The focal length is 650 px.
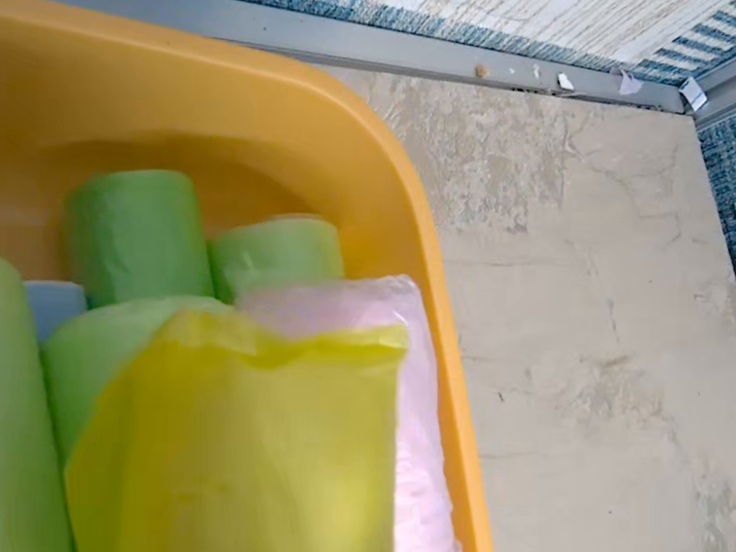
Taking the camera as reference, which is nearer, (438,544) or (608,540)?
(438,544)

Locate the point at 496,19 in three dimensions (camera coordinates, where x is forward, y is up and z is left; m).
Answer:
(0.390, 0.137, -0.072)

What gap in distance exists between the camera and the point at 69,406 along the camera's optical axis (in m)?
0.14

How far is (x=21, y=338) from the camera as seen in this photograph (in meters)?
0.13

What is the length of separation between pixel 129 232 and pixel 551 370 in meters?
0.24

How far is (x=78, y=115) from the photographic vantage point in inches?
7.58

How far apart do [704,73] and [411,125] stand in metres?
0.32

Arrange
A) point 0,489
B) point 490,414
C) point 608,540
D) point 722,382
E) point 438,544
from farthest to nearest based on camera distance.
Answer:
point 722,382 > point 608,540 > point 490,414 > point 438,544 > point 0,489

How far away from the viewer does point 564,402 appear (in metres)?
0.35

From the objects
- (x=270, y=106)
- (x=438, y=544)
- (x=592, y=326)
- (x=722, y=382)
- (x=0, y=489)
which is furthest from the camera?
(x=722, y=382)

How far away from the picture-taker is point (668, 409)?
0.41m

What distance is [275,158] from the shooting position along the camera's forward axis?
9.01 inches

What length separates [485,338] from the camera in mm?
329

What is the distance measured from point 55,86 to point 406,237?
0.11m

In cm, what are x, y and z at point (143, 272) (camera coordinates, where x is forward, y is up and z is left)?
(19.1, 0.0, 6.7)

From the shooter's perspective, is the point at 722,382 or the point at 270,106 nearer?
the point at 270,106

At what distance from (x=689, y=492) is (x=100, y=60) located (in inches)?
15.38

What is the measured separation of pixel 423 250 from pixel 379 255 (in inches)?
0.81

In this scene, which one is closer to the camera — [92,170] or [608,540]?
[92,170]

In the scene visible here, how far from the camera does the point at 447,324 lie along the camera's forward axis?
0.701 feet

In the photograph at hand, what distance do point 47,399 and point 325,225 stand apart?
0.11 meters

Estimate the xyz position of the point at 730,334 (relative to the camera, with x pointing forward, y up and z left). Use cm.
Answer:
(47.4, -4.1, -25.8)

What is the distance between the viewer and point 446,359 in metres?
0.21
